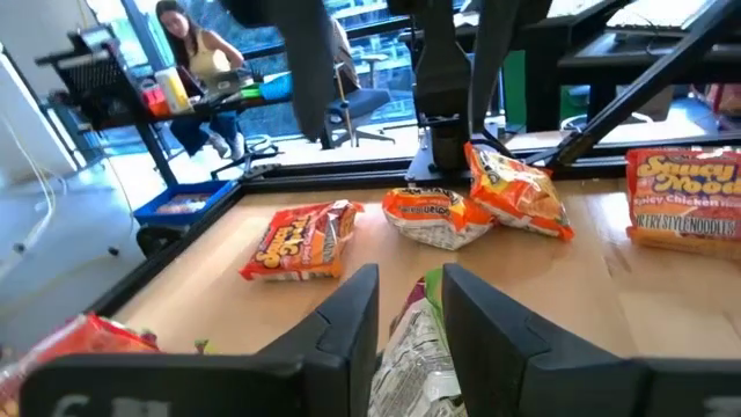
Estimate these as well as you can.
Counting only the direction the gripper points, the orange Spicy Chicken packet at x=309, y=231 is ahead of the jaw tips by 0.314 m.
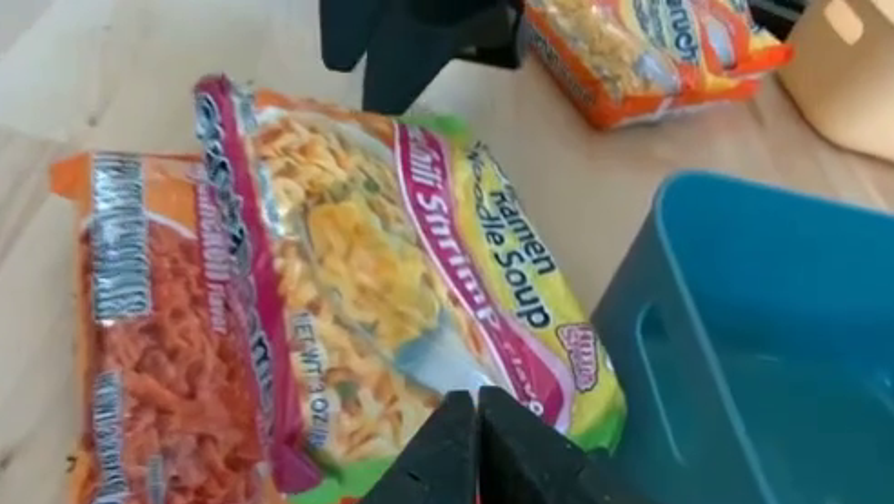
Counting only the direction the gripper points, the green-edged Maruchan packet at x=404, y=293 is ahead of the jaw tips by 0.054 m.
